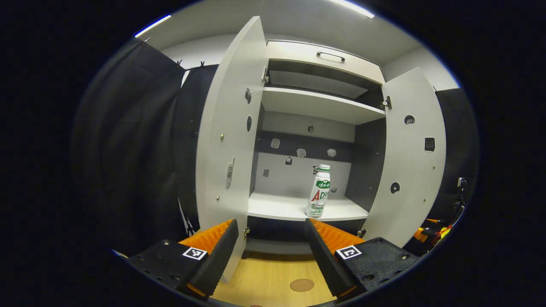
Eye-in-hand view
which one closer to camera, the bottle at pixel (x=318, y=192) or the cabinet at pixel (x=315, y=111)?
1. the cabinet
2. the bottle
2.
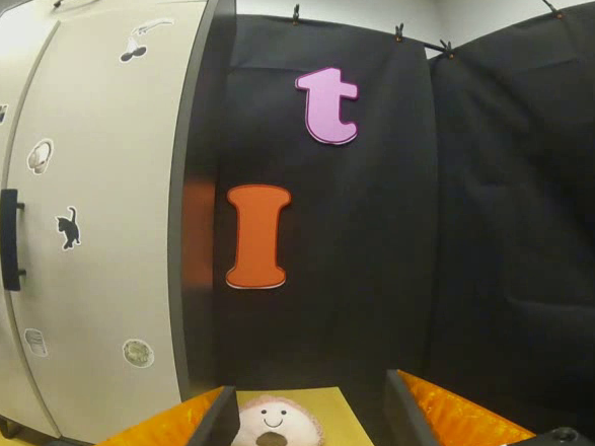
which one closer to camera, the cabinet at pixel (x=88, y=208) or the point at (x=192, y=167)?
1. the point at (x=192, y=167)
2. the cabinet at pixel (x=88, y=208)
2.
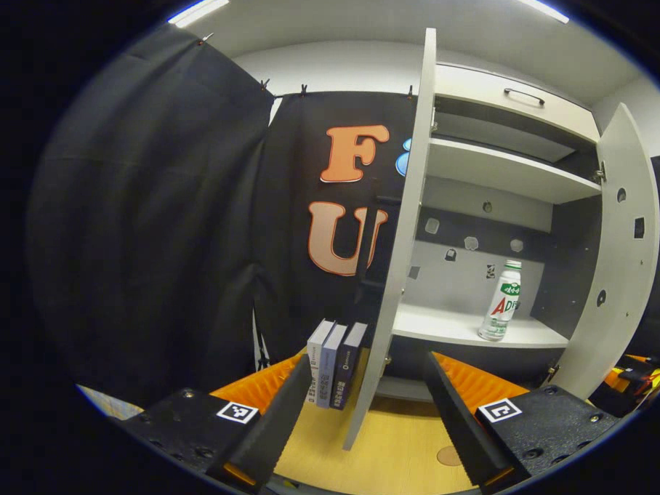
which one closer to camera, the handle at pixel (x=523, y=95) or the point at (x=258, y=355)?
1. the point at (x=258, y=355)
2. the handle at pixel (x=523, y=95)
2.
